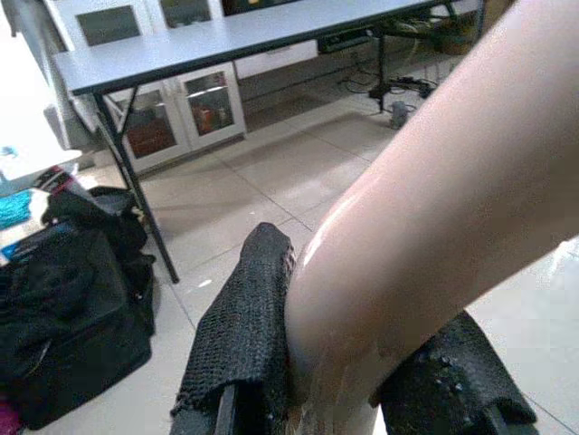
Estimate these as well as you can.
How far apart are pixel column 61, row 348 and pixel column 506, row 189 in real space, point to point?
=> Approx. 98.5 centimeters.
How far apart are pixel column 109, row 413 and pixel column 191, row 296 in real space, point to point?
=> Approx. 37.5 centimeters.
How far apart are pixel column 408, row 369 and pixel column 23, row 310 in real space, point to point?
=> Approx. 99.8 centimeters.
Looking at this photo, is pixel column 506, row 189 farther from the camera than pixel column 109, row 413? Write 1 for yes and 0 for no.
=> 0
Which lies at the greater depth: pixel column 408, row 369 or pixel column 191, row 296?
=> Pixel column 191, row 296.
Where along the depth axis is pixel column 498, row 69, counting from the camera?
=> Approx. 6.1 centimeters.
Camera-to-pixel column 23, row 310 range?
=> Approx. 82.1 centimeters.
Depth estimate for pixel column 61, row 348, please.
=> Approx. 82.0 centimeters.
